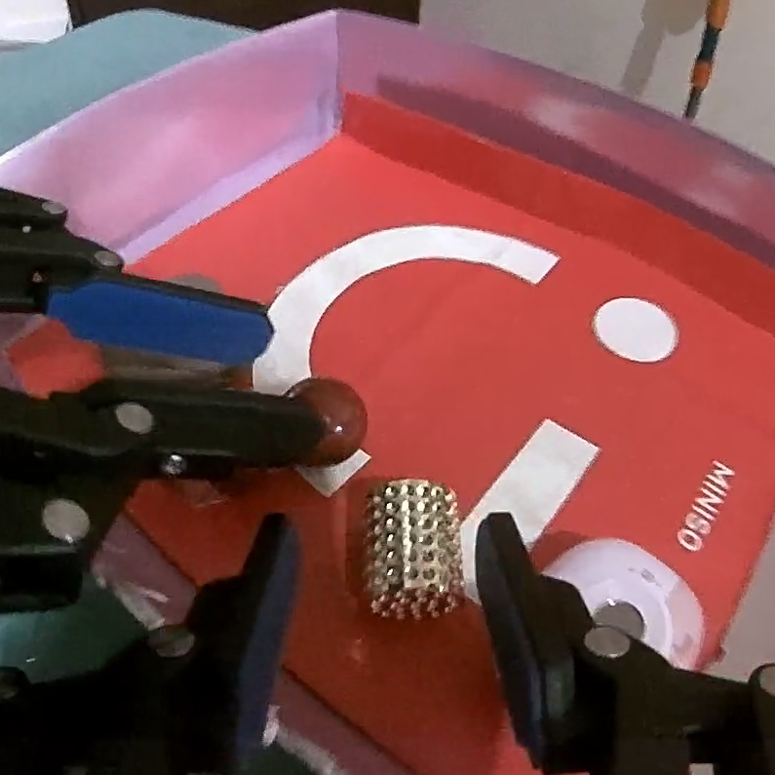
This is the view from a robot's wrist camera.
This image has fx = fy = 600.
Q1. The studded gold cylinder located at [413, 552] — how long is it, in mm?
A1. 34 millimeters

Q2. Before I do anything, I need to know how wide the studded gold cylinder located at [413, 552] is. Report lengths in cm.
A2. 2.2 centimeters

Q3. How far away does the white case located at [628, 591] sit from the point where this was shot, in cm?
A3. 12.7 centimeters

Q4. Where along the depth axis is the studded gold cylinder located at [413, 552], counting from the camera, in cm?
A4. 13.5 centimeters

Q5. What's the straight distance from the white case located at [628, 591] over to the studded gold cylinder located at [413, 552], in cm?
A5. 5.3 centimeters

